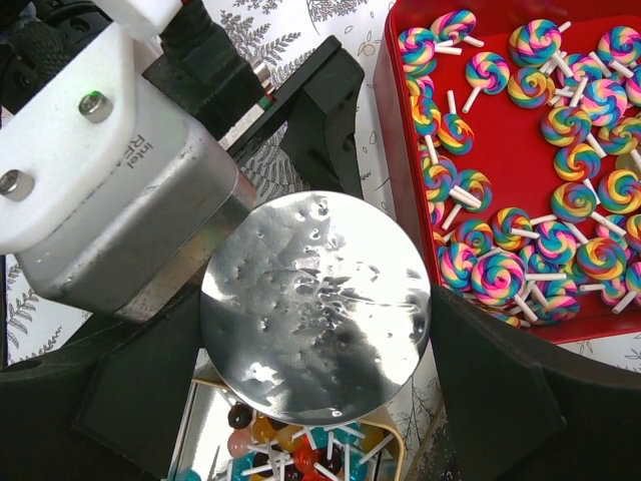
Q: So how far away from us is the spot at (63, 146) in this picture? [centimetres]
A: ~6.7 cm
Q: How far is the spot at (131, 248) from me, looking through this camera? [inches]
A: ~2.8 in
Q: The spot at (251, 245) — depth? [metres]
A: ~0.141 m
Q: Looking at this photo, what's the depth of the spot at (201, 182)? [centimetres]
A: ~7.2 cm
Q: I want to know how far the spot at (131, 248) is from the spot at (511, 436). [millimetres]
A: ~85 mm
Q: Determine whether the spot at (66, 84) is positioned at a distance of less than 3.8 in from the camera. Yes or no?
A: yes
